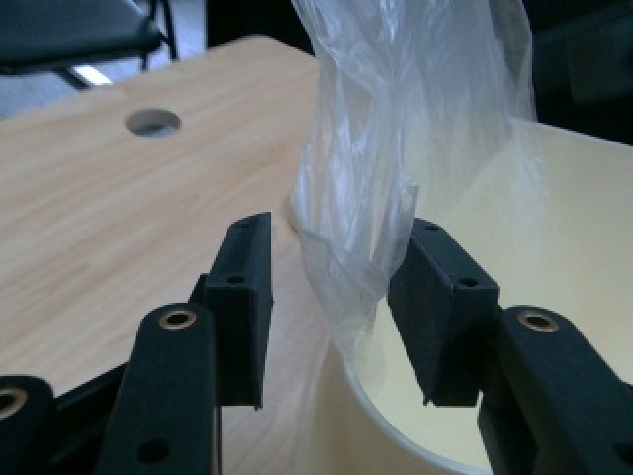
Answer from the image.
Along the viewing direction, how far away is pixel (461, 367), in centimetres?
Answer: 8.1 cm from the camera.
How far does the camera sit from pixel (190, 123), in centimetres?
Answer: I'd say 40.2 cm.
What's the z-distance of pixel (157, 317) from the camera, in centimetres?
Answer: It's roughly 7.1 cm from the lens.
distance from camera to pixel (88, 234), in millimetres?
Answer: Maybe 288 mm.
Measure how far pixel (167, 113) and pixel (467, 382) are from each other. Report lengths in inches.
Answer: Roughly 15.7 in.
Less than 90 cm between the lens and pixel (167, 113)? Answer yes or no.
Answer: Yes.
